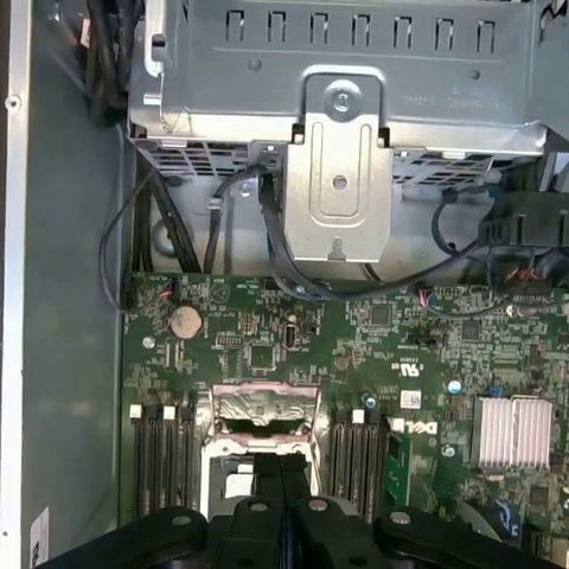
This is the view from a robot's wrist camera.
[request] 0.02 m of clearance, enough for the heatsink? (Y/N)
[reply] N
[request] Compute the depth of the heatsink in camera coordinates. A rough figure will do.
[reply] approximately 0.29 m
